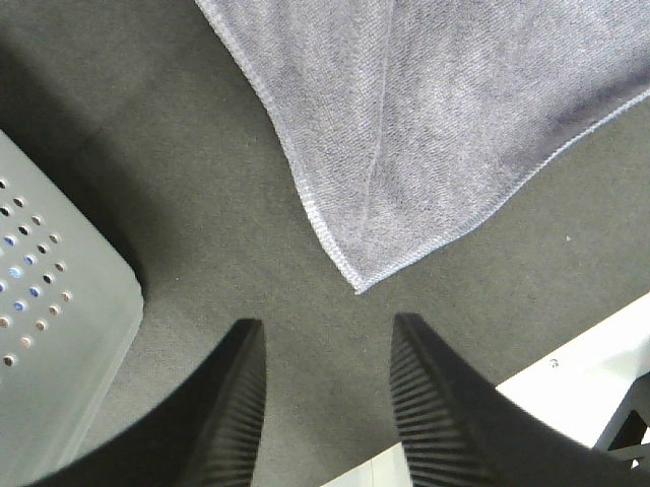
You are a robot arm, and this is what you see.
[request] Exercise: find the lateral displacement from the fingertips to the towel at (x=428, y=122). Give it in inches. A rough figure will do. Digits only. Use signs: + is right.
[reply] 2
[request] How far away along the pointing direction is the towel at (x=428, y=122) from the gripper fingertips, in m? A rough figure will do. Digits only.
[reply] 0.13
